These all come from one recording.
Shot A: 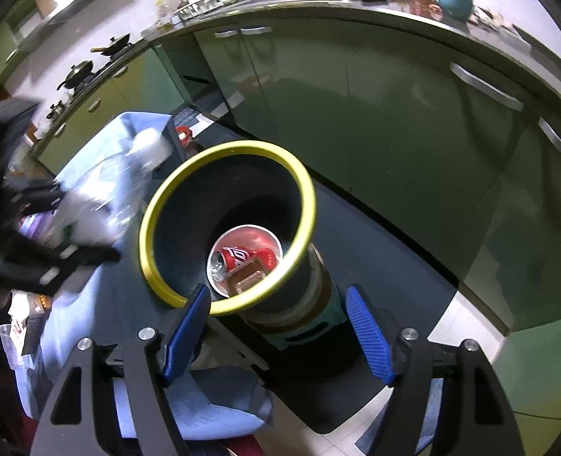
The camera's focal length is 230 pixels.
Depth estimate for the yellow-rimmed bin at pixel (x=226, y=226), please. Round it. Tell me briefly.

About 40 cm.

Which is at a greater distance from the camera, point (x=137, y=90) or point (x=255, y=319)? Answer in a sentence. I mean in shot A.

That's point (x=137, y=90).

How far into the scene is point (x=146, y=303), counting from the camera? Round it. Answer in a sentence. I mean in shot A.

It's roughly 21 cm from the lens.

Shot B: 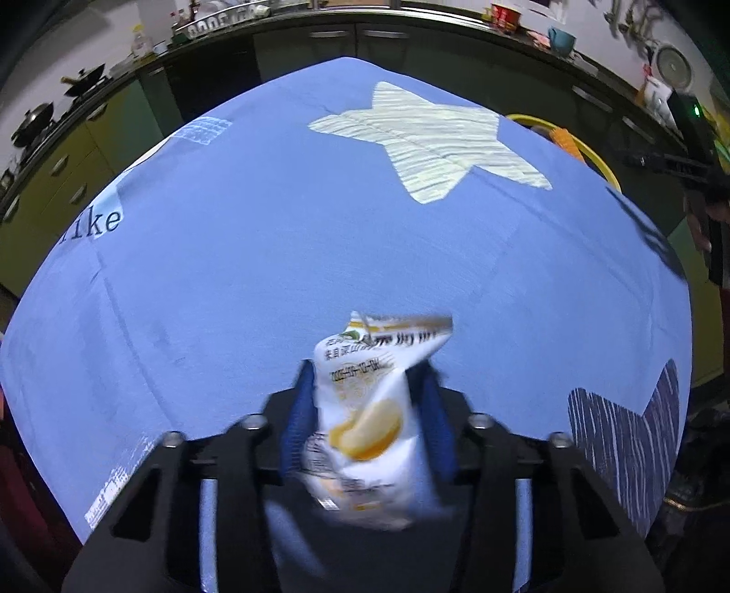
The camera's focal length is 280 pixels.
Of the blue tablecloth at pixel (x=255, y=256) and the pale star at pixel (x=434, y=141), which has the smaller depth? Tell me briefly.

Closer: the blue tablecloth

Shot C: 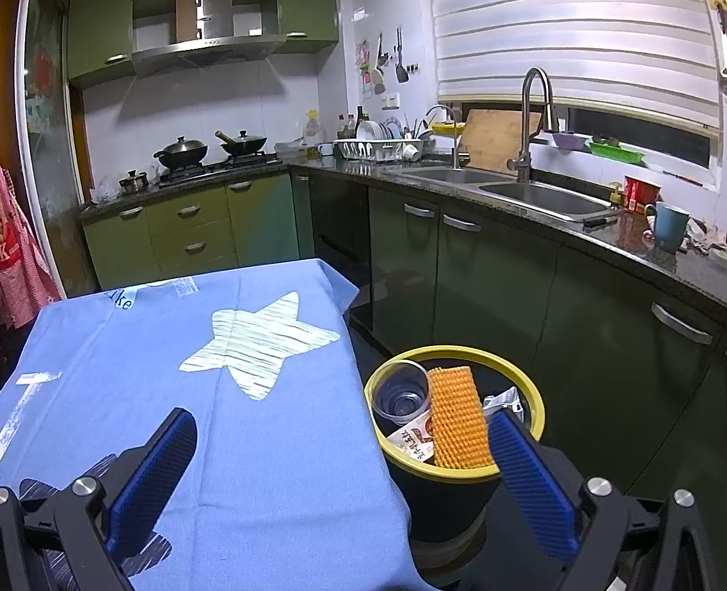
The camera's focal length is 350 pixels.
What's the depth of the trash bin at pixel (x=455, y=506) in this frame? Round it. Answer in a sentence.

The camera is 38 cm from the trash bin at pixel (x=455, y=506).

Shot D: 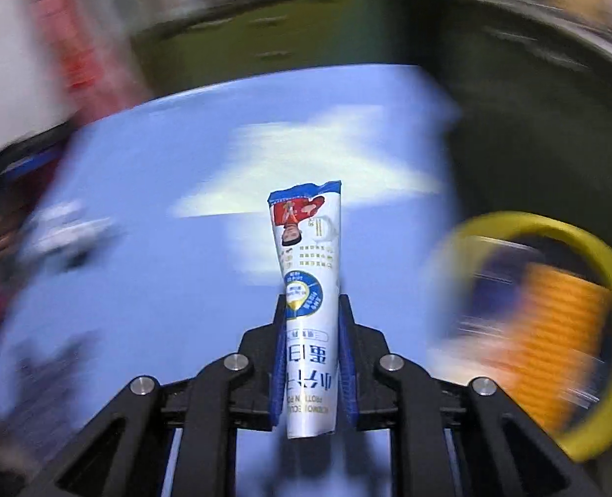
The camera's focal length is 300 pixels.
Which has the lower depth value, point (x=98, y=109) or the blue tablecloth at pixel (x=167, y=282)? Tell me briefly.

The blue tablecloth at pixel (x=167, y=282).

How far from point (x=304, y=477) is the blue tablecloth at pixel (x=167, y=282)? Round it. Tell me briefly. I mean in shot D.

Approximately 17 cm.

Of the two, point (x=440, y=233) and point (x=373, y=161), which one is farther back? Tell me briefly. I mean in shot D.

Point (x=373, y=161), by depth.

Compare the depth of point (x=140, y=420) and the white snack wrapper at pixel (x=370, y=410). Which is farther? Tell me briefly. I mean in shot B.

Looks like point (x=140, y=420).

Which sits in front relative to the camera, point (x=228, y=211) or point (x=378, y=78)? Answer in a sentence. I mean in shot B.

Point (x=228, y=211) is in front.

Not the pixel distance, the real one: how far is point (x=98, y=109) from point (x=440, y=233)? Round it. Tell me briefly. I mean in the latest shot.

Looks like 142 cm.

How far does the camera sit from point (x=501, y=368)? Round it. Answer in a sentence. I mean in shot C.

Its depth is about 46 cm.

